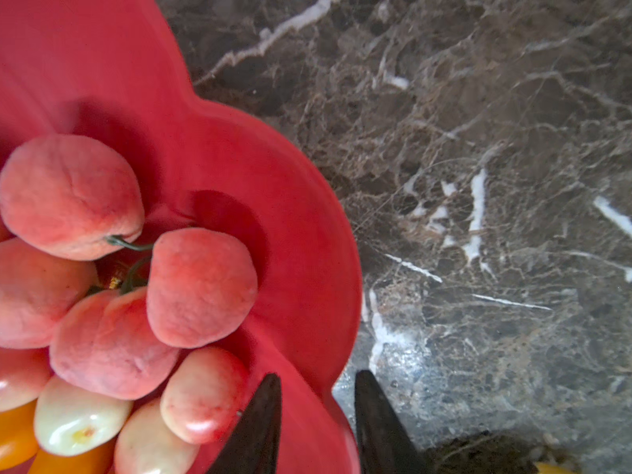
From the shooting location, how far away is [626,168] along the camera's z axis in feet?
0.389

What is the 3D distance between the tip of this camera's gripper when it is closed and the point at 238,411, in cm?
4.5

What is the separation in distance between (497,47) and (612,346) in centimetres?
14.9

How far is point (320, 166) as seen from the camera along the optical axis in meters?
0.121

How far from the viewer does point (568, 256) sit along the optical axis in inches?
4.97

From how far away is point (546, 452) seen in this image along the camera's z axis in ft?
0.482

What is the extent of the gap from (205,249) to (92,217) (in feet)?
0.126

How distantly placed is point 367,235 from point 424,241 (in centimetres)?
2.8

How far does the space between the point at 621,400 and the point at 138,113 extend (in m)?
0.262

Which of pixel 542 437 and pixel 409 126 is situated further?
pixel 542 437

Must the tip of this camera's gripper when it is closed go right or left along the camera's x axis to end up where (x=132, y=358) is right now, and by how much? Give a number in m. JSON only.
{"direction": "left", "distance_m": 0.068}

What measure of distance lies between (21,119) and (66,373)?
95 mm

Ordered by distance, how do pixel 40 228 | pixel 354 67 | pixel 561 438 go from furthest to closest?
pixel 561 438 → pixel 354 67 → pixel 40 228

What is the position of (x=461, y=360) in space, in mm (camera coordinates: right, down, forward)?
(76, 60, 138)

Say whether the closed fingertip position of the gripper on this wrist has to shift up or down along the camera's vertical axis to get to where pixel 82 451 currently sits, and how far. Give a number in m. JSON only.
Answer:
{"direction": "down", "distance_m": 0.035}

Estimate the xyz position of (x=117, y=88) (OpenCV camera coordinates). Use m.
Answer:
(-0.071, -0.050, 0.095)

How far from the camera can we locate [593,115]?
0.115m

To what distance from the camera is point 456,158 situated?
119 mm

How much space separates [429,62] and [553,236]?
95 millimetres

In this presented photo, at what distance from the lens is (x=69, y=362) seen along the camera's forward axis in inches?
3.80

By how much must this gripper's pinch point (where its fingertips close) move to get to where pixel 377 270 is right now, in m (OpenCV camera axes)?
(0.029, -0.035, 0.034)

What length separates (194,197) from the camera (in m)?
0.107

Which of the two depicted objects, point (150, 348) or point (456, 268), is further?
point (456, 268)

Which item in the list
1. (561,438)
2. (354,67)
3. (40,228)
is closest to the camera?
(40,228)

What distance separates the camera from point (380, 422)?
7.0 cm

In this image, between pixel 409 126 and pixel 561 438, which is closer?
pixel 409 126

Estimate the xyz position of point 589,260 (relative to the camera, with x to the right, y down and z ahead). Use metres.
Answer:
(0.131, 0.011, 0.127)
